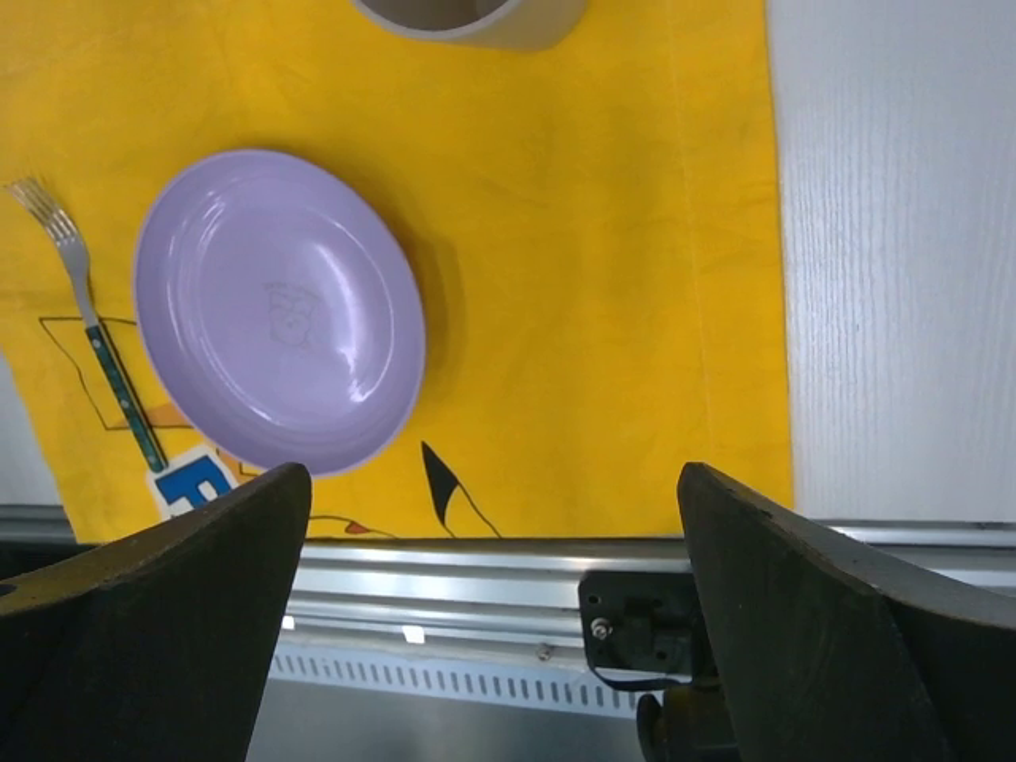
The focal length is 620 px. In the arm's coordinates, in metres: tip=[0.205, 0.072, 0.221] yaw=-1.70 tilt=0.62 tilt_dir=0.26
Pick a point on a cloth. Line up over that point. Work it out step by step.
Cloth: at (577, 194)
Where the gripper would land: (599, 313)
Gap right in the image ≈ -0.014 m
Gap up in the image ≈ 0.063 m
Image right, in the arm's axes = (cos(yaw), sin(yaw)) = (cos(-1.70), sin(-1.70)) = (-0.129, -0.992)
Image up, in the arm's axes = (-sin(yaw), cos(yaw)) = (0.992, -0.129)
Move = gap right × image right + gap up × image up = -0.014 × (-0.129, -0.992) + 0.063 × (0.992, -0.129) = (0.064, 0.006) m
Target = tip + move = (0.205, 0.072) + (0.064, 0.006) = (0.269, 0.078) m
Length of the move = √(0.064² + 0.006²) = 0.064 m
Lined up already (within 0.02 m)? 0.064 ≥ 0.02, so no
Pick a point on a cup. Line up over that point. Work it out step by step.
Cup: at (519, 24)
Where the gripper would land: (599, 313)
Gap right in the image ≈ -0.023 m
Gap up in the image ≈ 0.122 m
Image right, in the arm's axes = (cos(yaw), sin(yaw)) = (cos(-1.70), sin(-1.70)) = (-0.129, -0.992)
Image up, in the arm's axes = (-sin(yaw), cos(yaw)) = (0.992, -0.129)
Move = gap right × image right + gap up × image up = -0.023 × (-0.129, -0.992) + 0.122 × (0.992, -0.129) = (0.124, 0.007) m
Target = tip + move = (0.205, 0.072) + (0.124, 0.007) = (0.329, 0.079) m
Length of the move = √(0.124² + 0.007²) = 0.124 m
Lined up already (within 0.02 m)? 0.124 ≥ 0.02, so no
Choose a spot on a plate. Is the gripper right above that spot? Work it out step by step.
Plate: at (280, 313)
Where the gripper would land: (599, 313)
Gap right in the image ≈ -0.200 m
Gap up in the image ≈ -0.011 m
Image right, in the arm's axes = (cos(yaw), sin(yaw)) = (cos(-1.70), sin(-1.70)) = (-0.129, -0.992)
Image up, in the arm's axes = (-sin(yaw), cos(yaw)) = (0.992, -0.129)
Move = gap right × image right + gap up × image up = -0.200 × (-0.129, -0.992) + (-0.011) × (0.992, -0.129) = (0.015, 0.200) m
Target = tip + move = (0.205, 0.072) + (0.015, 0.200) = (0.220, 0.272) m
Length of the move = √(0.015² + 0.200²) = 0.201 m
Lined up (within 0.02 m)? 0.201 ≥ 0.02, so no
